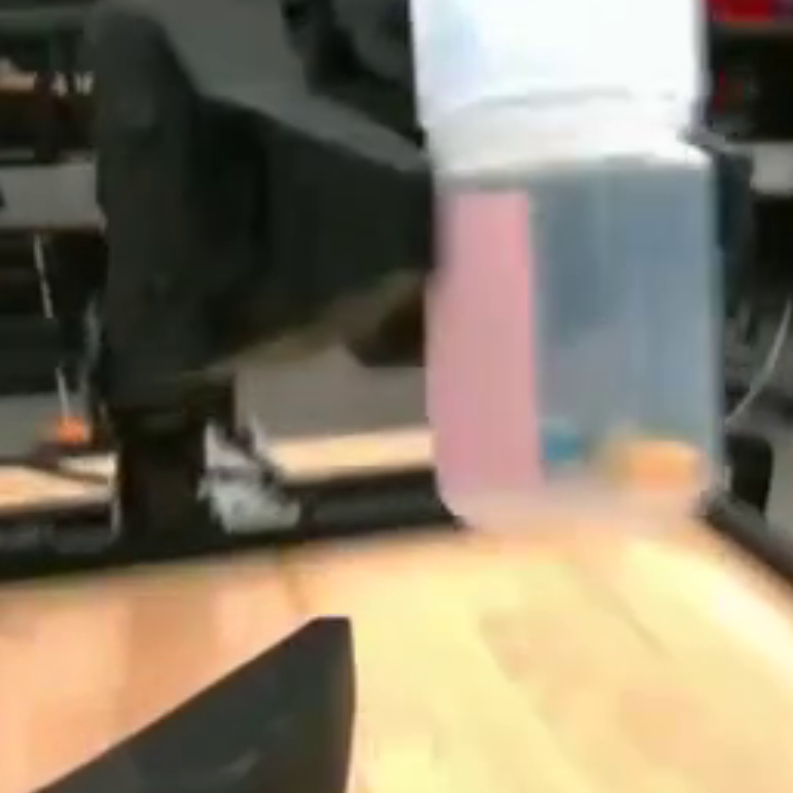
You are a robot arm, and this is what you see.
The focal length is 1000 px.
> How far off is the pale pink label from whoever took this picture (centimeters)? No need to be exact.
11 cm
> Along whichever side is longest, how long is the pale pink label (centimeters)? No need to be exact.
3 cm
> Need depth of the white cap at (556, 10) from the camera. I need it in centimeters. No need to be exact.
10 cm
